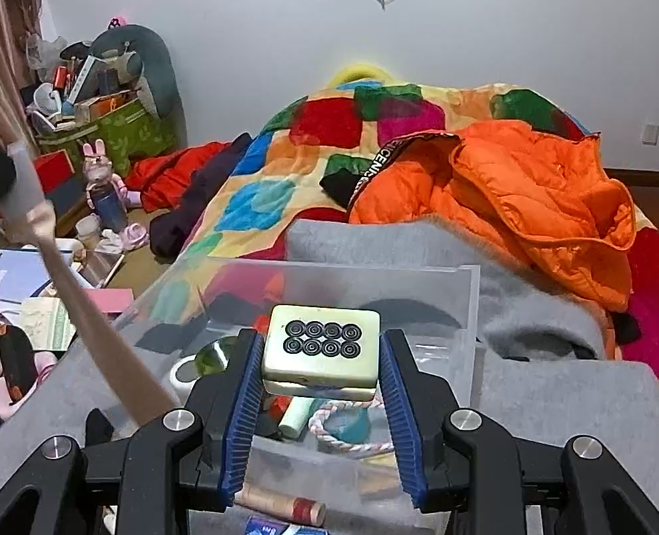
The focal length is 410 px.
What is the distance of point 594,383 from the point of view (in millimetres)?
249

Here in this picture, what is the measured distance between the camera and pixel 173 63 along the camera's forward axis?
169.6 centimetres

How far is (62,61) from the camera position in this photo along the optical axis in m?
1.58

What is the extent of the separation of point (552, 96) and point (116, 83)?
6.326 feet

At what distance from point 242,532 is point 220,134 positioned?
1.96m

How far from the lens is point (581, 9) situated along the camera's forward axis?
3.753 feet

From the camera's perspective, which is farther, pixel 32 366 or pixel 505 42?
pixel 505 42

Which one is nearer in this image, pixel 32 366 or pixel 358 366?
pixel 358 366

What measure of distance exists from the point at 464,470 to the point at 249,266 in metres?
0.29

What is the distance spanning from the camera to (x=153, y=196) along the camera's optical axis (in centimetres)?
118.6

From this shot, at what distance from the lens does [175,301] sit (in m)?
0.35

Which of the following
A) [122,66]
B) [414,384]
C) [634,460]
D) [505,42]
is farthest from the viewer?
[122,66]

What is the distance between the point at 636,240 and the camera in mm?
536

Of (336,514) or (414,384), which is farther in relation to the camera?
(336,514)

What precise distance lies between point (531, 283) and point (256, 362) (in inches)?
15.10

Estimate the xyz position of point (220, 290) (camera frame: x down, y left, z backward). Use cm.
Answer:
(2.2, 9.9, -36.6)

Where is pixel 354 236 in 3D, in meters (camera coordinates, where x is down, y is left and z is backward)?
(-0.033, -0.027, -0.434)

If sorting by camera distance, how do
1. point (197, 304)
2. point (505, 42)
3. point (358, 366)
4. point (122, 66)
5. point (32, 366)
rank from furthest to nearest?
point (122, 66) → point (505, 42) → point (32, 366) → point (197, 304) → point (358, 366)

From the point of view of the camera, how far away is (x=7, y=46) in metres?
1.34

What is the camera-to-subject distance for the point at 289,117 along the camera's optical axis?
2.808 ft

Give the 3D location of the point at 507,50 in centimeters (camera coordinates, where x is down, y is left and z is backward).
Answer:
(-84.1, -71.3, -135.7)

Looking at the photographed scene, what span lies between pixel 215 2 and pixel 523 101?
1.41 m

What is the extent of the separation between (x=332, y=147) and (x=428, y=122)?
199 millimetres
